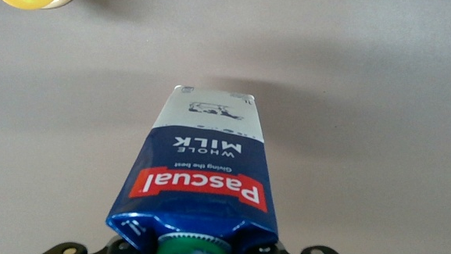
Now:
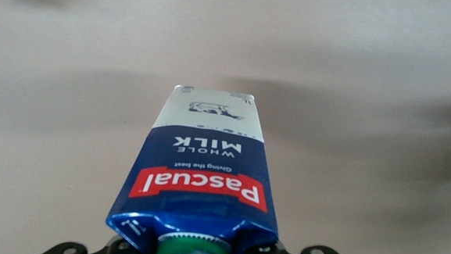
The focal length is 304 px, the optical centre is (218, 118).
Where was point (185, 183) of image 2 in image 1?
moved
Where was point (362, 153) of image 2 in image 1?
[438, 175]
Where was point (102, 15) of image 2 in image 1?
[178, 28]
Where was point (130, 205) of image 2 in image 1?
on the gripper
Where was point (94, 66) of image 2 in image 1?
[166, 81]
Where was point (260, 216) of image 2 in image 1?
on the gripper
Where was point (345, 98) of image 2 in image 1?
[425, 118]
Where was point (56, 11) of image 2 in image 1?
[132, 23]
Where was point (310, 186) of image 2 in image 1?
[381, 207]
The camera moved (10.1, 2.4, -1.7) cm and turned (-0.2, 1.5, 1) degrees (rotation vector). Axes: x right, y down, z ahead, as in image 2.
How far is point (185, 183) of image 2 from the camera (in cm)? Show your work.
Same point in image 1: it moved, so can't triangulate
Depth by eye ≈ 12.8 cm
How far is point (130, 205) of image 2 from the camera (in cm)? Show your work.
Same point in image 1: it moves with the camera, so can't triangulate
Depth by eye ≈ 11.8 cm
